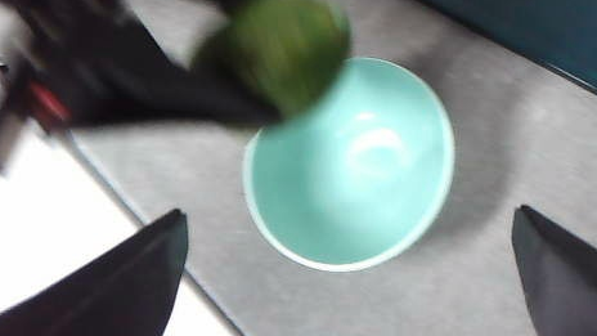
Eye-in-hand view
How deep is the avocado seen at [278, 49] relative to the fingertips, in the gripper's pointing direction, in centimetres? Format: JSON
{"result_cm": 10.6}

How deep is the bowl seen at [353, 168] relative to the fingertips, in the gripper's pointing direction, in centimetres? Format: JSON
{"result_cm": 22.5}

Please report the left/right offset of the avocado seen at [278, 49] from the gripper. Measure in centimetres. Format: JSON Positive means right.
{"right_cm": -2.8}

